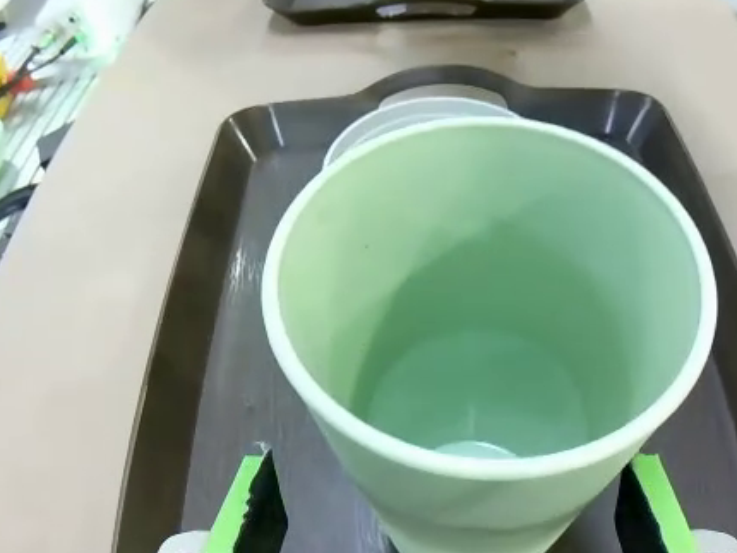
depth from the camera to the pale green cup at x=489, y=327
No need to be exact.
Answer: 164 millimetres.
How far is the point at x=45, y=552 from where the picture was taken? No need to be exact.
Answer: 248 millimetres.
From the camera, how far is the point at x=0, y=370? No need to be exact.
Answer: 318 millimetres.
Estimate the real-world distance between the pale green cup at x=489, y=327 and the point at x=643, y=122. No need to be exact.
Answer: 271 millimetres.
